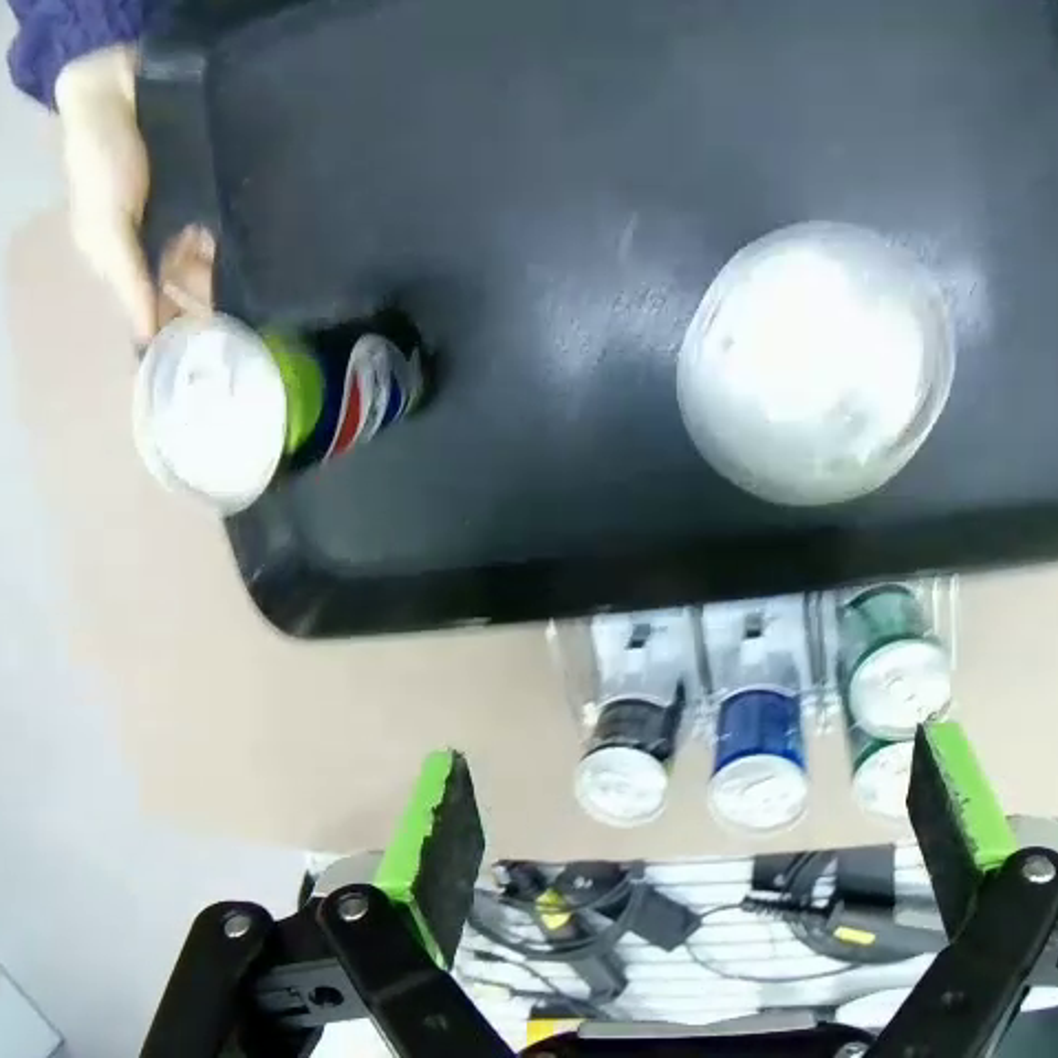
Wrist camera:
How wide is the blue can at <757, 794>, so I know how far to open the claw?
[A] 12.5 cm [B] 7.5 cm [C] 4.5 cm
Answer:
[C]
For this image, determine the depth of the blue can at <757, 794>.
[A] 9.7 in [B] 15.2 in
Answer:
[B]
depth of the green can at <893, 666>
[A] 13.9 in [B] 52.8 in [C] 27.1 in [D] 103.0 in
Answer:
[A]
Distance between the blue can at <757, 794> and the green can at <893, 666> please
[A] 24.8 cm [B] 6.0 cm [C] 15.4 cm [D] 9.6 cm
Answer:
[D]
